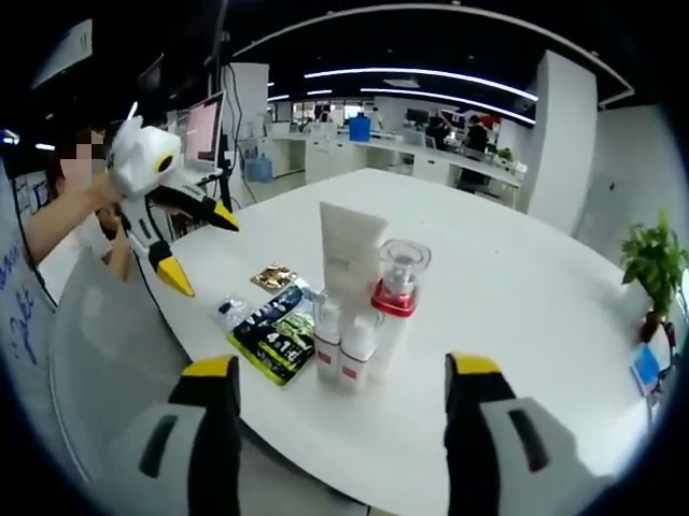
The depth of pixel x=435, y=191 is 90 centimeters.
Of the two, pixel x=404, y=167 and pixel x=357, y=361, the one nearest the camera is pixel x=357, y=361.
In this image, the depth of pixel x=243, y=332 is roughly 28 centimeters.
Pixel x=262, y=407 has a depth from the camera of 20 centimeters.
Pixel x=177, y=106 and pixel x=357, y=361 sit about 528 centimeters from each other.
